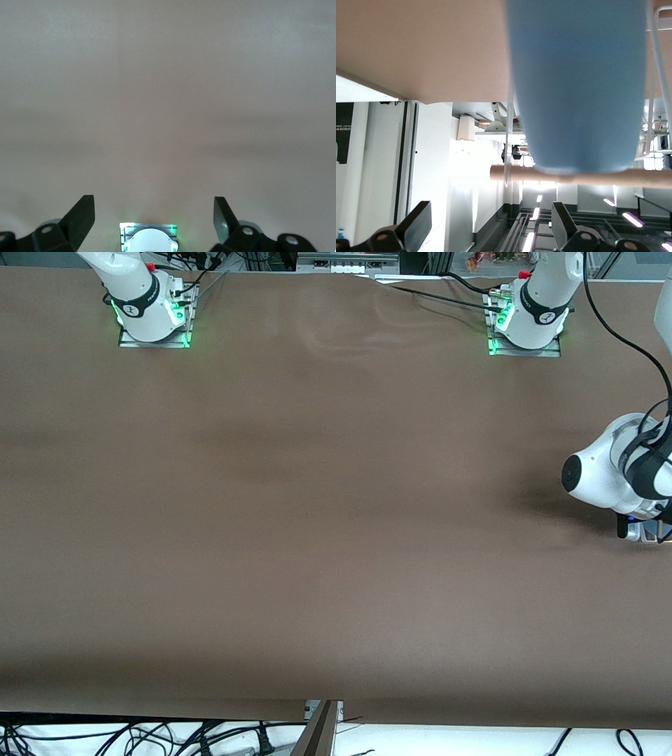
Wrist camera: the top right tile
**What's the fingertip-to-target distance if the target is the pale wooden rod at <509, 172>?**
about 3.1 cm

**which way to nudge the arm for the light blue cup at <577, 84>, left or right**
right

